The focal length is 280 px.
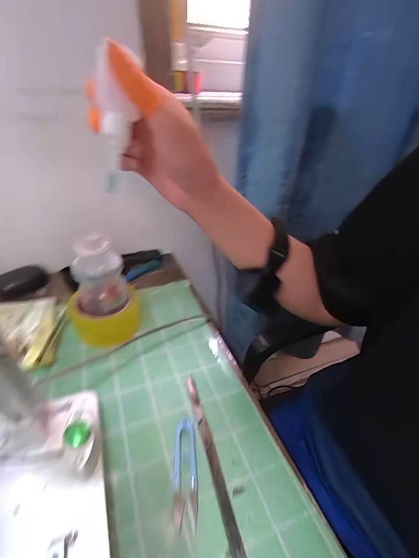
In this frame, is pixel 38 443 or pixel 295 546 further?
pixel 38 443

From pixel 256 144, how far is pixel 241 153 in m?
0.029

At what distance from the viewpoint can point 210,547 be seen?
233mm

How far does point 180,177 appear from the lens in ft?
0.904

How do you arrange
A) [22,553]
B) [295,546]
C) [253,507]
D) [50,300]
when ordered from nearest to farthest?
[22,553], [295,546], [253,507], [50,300]

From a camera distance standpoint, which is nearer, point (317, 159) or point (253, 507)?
point (253, 507)

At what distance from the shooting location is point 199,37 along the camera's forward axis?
1.958 feet

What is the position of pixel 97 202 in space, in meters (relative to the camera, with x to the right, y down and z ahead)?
(-0.204, -0.137, 0.533)

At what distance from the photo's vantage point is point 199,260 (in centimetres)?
70.4

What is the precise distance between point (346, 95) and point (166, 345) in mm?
549

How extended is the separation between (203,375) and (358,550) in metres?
0.256

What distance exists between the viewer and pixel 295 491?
0.269m

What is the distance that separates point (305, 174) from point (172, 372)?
46.9 centimetres

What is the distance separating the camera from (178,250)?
673 mm

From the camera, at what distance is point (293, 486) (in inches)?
10.72

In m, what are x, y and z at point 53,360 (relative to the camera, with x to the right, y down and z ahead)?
(-0.216, 0.114, 0.390)

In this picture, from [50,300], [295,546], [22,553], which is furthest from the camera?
[50,300]

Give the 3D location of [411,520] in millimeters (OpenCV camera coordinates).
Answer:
(209, 251, 270)

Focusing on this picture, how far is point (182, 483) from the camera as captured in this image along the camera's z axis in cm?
26.8

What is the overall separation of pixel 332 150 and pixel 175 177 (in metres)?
0.446

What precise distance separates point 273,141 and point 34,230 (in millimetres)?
446

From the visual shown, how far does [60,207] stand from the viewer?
520mm
